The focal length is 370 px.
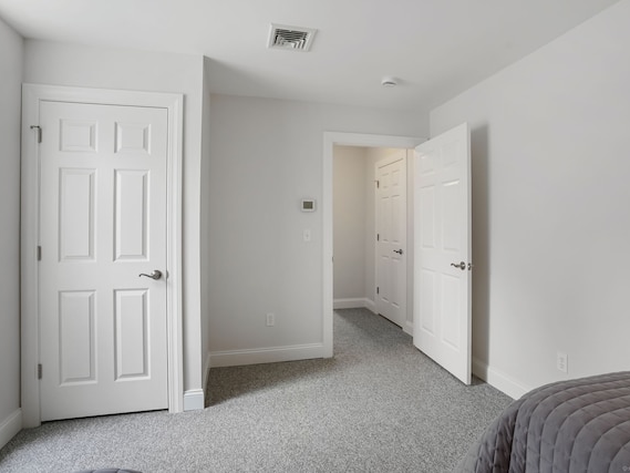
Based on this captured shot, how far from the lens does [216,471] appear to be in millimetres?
1831

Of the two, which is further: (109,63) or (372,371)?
(372,371)

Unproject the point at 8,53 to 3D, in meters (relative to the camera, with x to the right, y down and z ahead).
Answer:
(-1.71, -1.02, 2.12)

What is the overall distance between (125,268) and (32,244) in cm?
53

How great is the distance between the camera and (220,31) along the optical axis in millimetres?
2177

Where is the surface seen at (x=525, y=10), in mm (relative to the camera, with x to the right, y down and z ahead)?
(1096, -1176, 1895)

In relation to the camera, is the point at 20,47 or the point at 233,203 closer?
the point at 20,47

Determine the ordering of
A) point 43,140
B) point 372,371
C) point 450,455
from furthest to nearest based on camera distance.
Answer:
point 372,371 → point 43,140 → point 450,455

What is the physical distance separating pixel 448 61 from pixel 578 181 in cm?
115

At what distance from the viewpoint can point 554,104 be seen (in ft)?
7.32

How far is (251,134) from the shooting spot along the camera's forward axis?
325cm

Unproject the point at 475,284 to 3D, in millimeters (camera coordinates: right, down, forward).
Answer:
(1320, 391, 3002)

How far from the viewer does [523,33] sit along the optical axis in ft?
6.98

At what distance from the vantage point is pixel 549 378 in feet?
7.48

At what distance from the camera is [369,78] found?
2814 mm

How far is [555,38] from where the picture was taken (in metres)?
2.18

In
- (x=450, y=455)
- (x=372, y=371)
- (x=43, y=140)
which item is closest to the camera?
(x=450, y=455)

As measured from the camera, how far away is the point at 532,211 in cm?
242

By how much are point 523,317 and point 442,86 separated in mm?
1870

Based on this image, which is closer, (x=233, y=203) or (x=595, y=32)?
(x=595, y=32)

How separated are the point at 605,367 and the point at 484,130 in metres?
1.80

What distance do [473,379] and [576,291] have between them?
3.80 ft

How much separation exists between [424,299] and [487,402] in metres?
1.06
